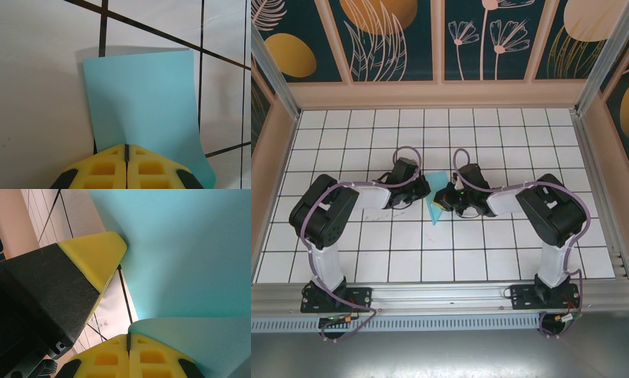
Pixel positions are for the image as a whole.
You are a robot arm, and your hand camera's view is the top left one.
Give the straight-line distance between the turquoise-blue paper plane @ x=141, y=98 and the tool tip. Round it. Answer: ~3 cm.
